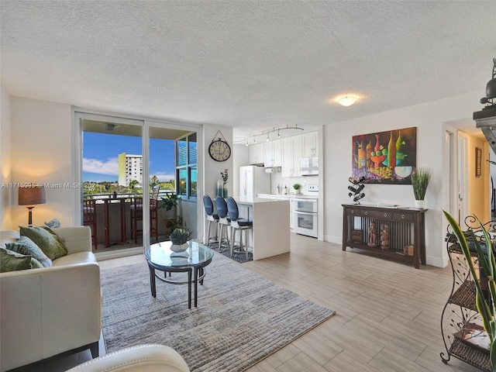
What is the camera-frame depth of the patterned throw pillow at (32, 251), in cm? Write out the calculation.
Edges: (6, 243), (52, 265)
True span across the line of sight ≈ 41.5 cm
Apparent span = √((52 - 6)² + (265 - 243)²) = 51 px
Focal length ≈ 240 px
Depth = focal length × true span / apparent span = 240 × 41.5 / 51 = 195.3 cm
